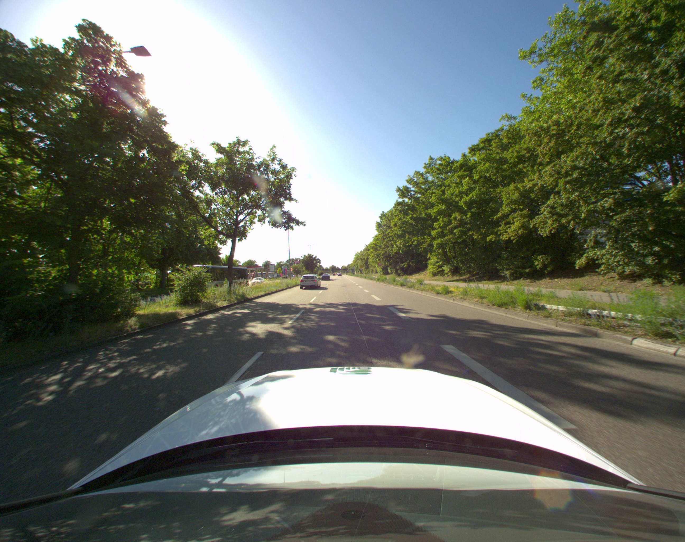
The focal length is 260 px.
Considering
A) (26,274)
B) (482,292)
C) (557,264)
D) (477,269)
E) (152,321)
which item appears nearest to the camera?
(26,274)

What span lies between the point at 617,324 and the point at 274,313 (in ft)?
32.3

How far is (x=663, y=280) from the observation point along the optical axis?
876cm

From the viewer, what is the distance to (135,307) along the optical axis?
8.66 meters

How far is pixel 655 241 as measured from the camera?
8.72 meters

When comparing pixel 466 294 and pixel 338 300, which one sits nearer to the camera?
pixel 466 294

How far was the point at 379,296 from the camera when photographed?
16.3 m

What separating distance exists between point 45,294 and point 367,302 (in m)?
10.8

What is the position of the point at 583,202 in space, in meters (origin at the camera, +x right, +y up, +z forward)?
(10.85, 3.05, 11.75)

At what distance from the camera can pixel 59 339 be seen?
5.54 meters

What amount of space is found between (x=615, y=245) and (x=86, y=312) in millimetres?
17677

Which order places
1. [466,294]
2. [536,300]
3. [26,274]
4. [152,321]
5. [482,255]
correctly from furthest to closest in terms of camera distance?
[482,255]
[466,294]
[536,300]
[152,321]
[26,274]

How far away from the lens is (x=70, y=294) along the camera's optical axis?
6474mm

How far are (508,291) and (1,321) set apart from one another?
1348 cm

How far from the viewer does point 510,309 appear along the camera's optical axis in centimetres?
863

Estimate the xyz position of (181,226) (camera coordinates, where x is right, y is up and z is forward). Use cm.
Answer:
(-564, 143, 870)

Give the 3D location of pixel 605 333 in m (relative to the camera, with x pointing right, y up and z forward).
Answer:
(5.49, -1.34, 5.45)

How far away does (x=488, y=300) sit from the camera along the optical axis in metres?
10.0

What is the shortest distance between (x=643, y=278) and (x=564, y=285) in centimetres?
262

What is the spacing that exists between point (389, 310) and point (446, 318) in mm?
2501

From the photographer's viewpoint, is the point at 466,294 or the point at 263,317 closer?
the point at 263,317

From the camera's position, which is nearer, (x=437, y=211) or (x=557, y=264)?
(x=557, y=264)

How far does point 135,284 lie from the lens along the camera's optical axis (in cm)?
856
